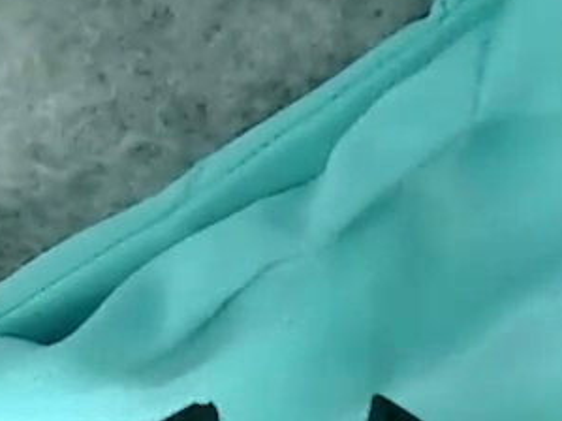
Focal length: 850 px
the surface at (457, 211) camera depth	5.1 inches
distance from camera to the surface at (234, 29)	5.1 inches
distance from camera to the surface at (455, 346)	5.4 inches
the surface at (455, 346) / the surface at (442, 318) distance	0.2 inches
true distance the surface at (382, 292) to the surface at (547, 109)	1.4 inches
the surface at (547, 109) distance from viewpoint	4.9 inches
